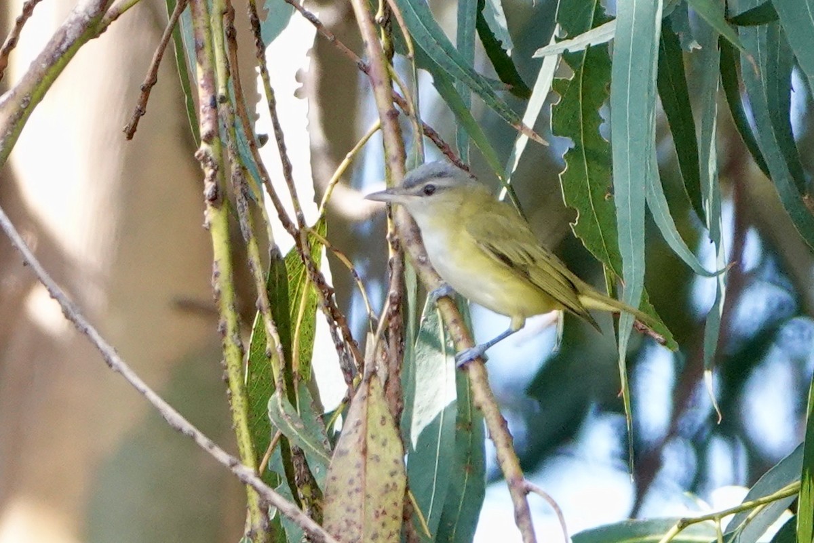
I'd like the distance from the camera to the yellow-green vireo. (Unit: centimetres) Estimated at 56.4 cm.
